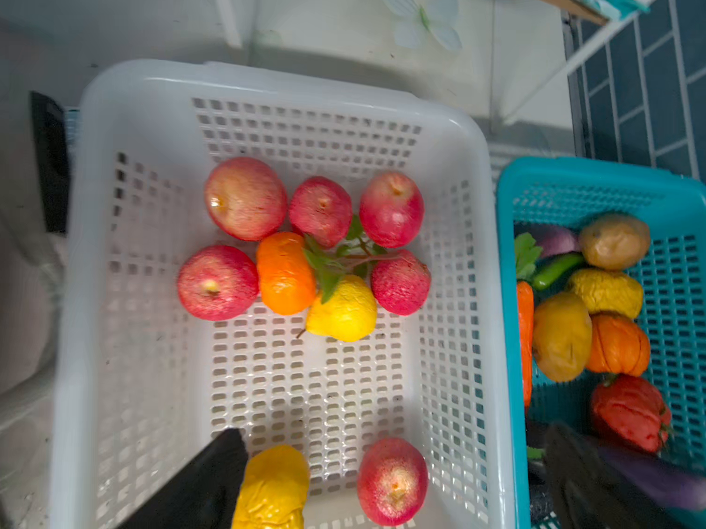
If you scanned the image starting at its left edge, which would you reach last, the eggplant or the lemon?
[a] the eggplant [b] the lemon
[a] the eggplant
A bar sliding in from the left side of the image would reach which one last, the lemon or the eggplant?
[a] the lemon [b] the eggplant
[b] the eggplant
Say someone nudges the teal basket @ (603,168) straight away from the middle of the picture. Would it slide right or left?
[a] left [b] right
[b] right
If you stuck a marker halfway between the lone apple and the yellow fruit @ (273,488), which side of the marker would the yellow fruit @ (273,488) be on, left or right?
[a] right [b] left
[b] left
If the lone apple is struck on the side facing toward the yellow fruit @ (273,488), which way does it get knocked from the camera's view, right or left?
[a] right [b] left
[a] right
